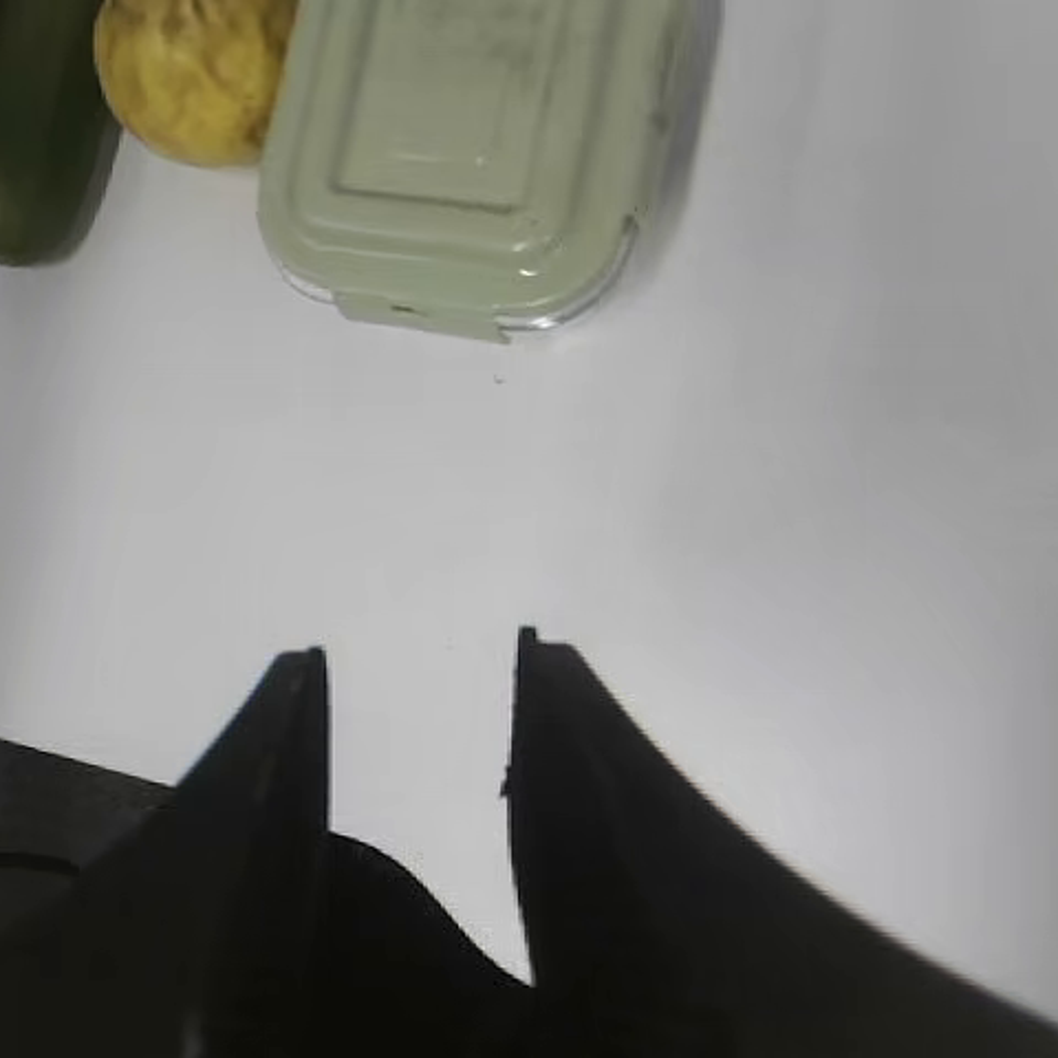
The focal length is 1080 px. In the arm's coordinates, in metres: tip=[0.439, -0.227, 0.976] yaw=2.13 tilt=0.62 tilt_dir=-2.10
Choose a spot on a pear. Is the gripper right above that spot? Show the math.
Pear: pixel (186, 78)
Where the gripper would land: (616, 653)
Gap right in the image ≈ -0.111 m
Gap up in the image ≈ 0.160 m
Image right, in the arm's axes = (cos(yaw), sin(yaw)) = (cos(2.13), sin(2.13)) = (-0.531, 0.848)
Image up, in the arm's axes = (-sin(yaw), cos(yaw)) = (-0.848, -0.531)
Move = gap right × image right + gap up × image up = -0.111 × (-0.531, 0.848) + 0.160 × (-0.848, -0.531) = (-0.077, -0.179) m
New position = tip + move = (0.439, -0.227) + (-0.077, -0.179) = (0.362, -0.406) m
Distance to move = √((-0.077)² + (-0.179)²) = 0.195 m
Lined up (within 0.02 m)? 0.195 ≥ 0.02, so no
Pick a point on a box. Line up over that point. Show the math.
Box: pixel (477, 148)
Where the gripper would land: (616, 653)
Gap right in the image ≈ -0.025 m
Gap up in the image ≈ 0.126 m
Image right, in the arm's axes = (cos(yaw), sin(yaw)) = (cos(2.13), sin(2.13)) = (-0.531, 0.848)
Image up, in the arm's axes = (-sin(yaw), cos(yaw)) = (-0.848, -0.531)
Move = gap right × image right + gap up × image up = -0.025 × (-0.531, 0.848) + 0.126 × (-0.848, -0.531) = (-0.094, -0.088) m
New position = tip + move = (0.439, -0.227) + (-0.094, -0.088) = (0.345, -0.315) m
Distance to move = √((-0.094)² + (-0.088)²) = 0.129 m
Lined up to begin with (within 0.02 m)? 0.129 ≥ 0.02, so no
